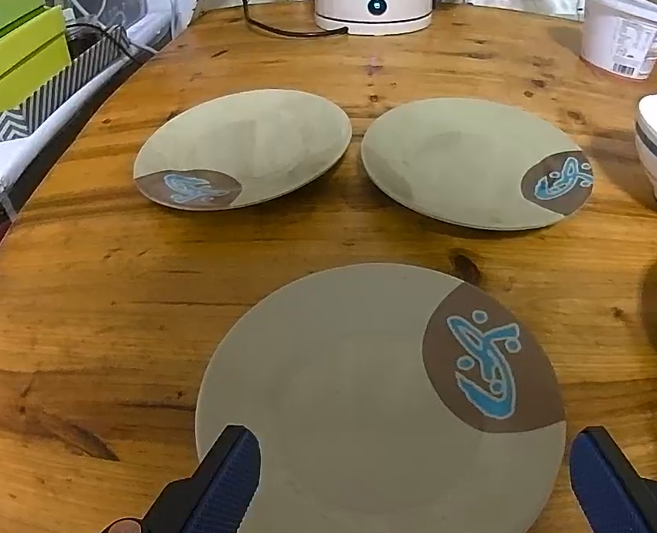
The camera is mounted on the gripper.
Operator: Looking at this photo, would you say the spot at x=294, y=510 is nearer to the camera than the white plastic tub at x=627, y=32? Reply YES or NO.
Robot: YES
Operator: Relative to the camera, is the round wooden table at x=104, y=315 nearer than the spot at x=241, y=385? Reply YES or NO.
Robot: NO
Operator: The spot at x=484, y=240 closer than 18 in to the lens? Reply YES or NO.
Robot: YES
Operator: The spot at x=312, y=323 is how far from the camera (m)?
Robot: About 0.217 m.
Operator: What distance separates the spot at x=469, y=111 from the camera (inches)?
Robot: About 13.0 in.
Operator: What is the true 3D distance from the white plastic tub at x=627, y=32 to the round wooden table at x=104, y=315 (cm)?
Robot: Estimated: 53.2 cm.
